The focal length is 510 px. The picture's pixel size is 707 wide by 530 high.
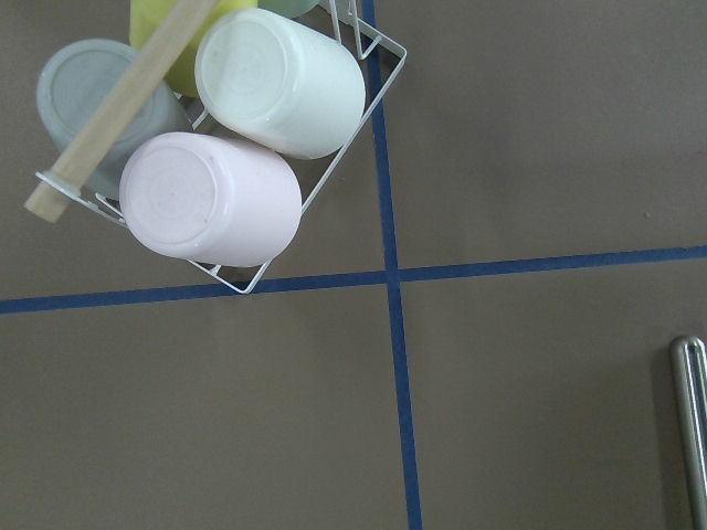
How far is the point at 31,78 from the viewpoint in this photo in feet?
1.307

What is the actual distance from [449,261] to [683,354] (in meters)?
0.188

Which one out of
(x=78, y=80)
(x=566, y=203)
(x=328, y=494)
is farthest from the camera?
(x=566, y=203)

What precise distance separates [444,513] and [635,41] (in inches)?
15.94

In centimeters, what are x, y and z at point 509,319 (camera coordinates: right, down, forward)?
(11.9, 4.0, 39.4)

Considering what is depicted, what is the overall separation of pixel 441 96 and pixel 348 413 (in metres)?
0.257

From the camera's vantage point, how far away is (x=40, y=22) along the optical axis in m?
0.403

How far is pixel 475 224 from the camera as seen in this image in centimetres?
40.0

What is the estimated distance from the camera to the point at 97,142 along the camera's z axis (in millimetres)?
222

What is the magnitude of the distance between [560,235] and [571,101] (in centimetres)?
11.1

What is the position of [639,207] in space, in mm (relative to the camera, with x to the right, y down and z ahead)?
(226, -48, 406)

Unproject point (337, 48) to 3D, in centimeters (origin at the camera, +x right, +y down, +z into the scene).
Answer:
(-0.9, -12.3, 28.7)

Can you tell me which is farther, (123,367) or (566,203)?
(566,203)

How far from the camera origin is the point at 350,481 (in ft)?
1.239

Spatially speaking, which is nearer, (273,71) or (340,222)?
(273,71)

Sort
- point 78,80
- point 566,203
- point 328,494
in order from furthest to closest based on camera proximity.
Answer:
point 566,203, point 328,494, point 78,80

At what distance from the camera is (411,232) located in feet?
1.305

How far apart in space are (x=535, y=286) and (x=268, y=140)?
0.239m

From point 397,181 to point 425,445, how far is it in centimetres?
20.2

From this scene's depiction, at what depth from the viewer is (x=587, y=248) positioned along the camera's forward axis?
402 mm

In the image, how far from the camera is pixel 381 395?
0.385 metres

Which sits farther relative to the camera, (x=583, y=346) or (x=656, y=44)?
(x=656, y=44)

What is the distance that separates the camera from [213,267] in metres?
0.388
